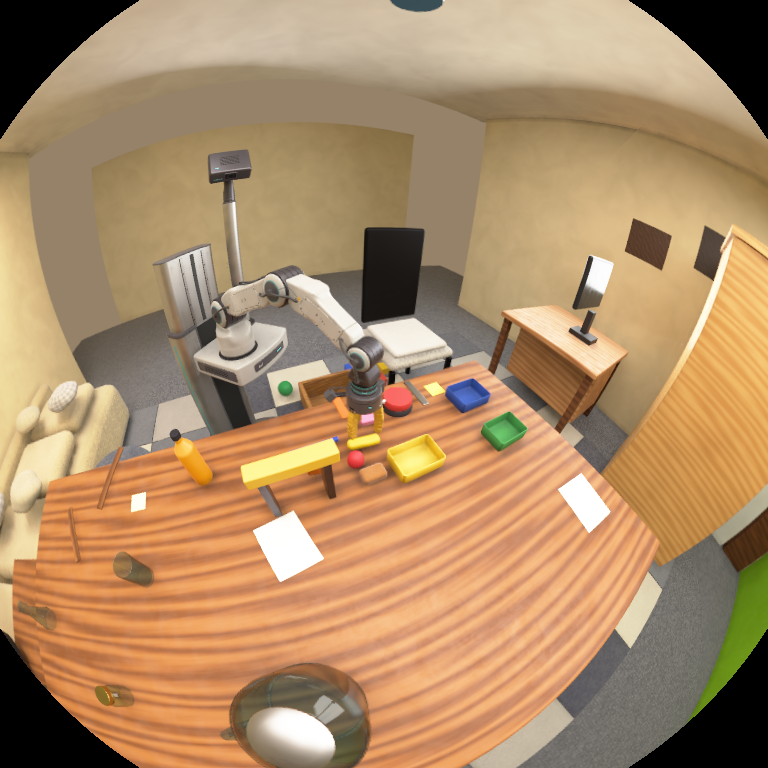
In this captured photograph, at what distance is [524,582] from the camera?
484mm

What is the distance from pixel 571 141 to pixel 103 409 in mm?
4575

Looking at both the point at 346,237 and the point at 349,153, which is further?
the point at 346,237

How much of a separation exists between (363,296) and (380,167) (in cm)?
372.7

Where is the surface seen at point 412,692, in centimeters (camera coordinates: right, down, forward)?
(5.7, 61.5, 29.2)

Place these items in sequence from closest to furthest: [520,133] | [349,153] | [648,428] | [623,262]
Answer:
1. [648,428]
2. [623,262]
3. [520,133]
4. [349,153]

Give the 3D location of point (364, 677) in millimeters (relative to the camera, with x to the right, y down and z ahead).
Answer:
(-39, 585, 319)

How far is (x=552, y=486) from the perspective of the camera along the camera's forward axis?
0.704 m

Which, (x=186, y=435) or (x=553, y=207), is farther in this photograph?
(x=553, y=207)

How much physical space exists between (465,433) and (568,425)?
5.643 ft

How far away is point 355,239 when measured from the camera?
14.455 ft

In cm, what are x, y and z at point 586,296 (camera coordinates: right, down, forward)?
(135.8, -58.7, 142.5)

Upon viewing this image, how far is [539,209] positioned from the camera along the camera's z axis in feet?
6.980

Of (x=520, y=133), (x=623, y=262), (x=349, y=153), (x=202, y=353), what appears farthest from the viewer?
(x=349, y=153)

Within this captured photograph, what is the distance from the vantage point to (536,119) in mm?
1576

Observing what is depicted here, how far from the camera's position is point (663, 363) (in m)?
1.463

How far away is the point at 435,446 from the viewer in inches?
30.48

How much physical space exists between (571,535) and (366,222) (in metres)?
5.040

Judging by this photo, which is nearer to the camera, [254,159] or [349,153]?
[254,159]

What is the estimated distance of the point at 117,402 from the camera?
1.436 m

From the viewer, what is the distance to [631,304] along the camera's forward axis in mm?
1631

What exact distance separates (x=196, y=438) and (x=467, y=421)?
179.0cm

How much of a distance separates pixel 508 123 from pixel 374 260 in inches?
104.20
